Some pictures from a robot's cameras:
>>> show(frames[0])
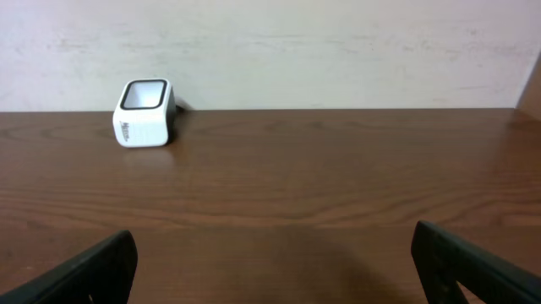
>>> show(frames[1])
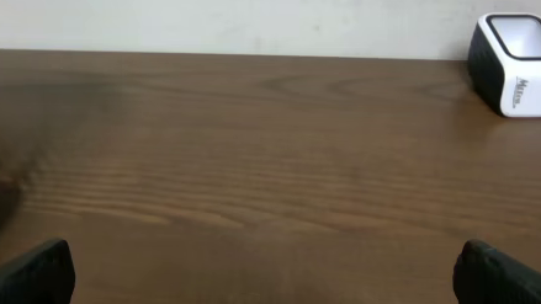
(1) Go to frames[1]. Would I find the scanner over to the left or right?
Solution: Right
